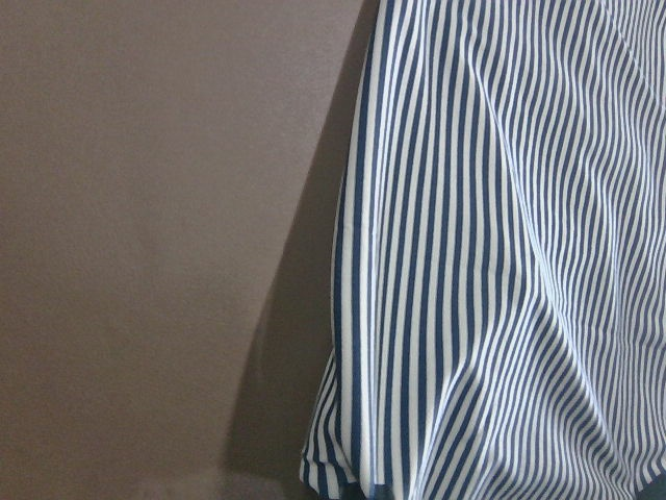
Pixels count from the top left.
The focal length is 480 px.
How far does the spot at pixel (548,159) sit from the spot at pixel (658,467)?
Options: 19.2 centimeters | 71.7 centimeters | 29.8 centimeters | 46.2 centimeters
19.2 centimeters
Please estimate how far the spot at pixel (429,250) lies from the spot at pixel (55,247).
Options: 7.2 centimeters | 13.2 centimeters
13.2 centimeters
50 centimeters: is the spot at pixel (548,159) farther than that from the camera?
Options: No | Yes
No
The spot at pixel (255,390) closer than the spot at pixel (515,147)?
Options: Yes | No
Yes
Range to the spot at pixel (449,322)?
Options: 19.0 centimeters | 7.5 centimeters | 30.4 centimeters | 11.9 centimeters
19.0 centimeters
